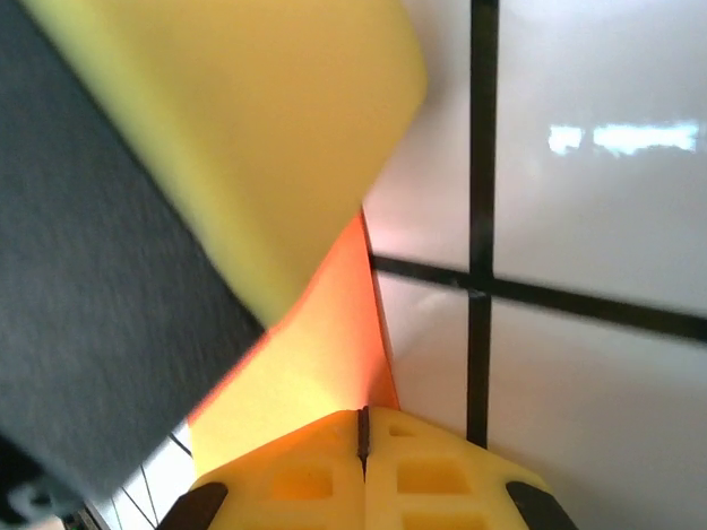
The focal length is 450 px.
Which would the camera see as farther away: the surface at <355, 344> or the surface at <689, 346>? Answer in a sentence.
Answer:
In this photo, of the surface at <355, 344> and the surface at <689, 346>, the more distant one is the surface at <355, 344>.
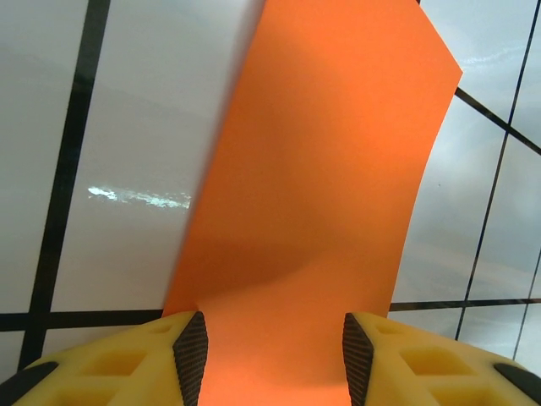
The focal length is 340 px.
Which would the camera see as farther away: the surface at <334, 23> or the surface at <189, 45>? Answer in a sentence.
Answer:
In this photo, of the surface at <334, 23> and the surface at <189, 45>, the more distant one is the surface at <334, 23>.
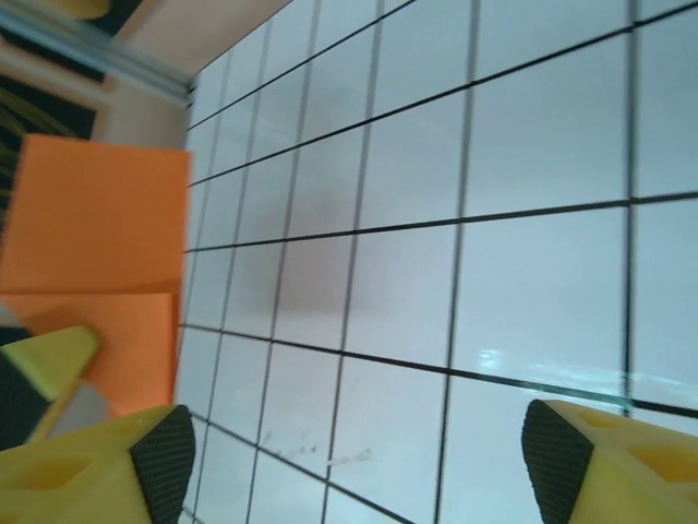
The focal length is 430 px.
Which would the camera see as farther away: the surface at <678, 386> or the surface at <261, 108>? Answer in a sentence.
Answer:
In this photo, of the surface at <678, 386> and the surface at <261, 108>, the more distant one is the surface at <261, 108>.
